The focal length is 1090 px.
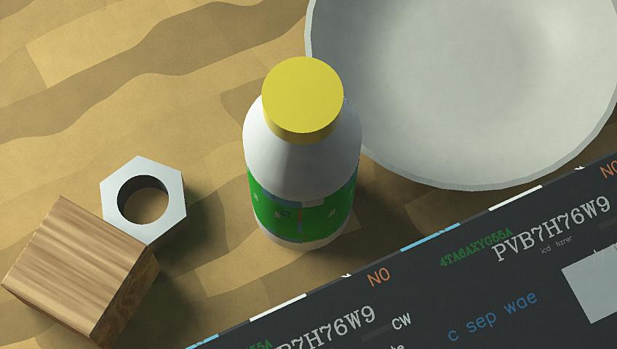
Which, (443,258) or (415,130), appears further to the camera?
(415,130)

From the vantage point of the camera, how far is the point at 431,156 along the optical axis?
0.526 m

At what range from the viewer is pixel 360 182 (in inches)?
21.08

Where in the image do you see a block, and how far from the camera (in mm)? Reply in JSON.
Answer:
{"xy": [83, 273], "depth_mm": 473}

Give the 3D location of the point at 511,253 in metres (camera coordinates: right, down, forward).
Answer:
(0.043, 0.017, 0.228)

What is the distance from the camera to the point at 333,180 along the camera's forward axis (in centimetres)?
43.0

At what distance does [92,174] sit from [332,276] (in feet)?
0.420

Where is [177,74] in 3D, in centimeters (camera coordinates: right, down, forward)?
(-6.6, -5.1, 55.2)

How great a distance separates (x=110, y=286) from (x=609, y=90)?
0.816 feet

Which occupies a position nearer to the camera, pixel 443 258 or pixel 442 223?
pixel 443 258

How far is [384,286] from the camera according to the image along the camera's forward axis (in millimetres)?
226

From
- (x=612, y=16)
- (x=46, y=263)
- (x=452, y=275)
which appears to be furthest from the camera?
(x=612, y=16)

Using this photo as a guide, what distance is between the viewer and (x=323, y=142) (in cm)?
41.1

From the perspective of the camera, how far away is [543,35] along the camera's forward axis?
1.814 ft

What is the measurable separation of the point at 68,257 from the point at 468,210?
0.192 metres

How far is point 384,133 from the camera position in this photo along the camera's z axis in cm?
52.9

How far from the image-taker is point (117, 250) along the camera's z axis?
1.562 ft

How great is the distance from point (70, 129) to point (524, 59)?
0.758 ft
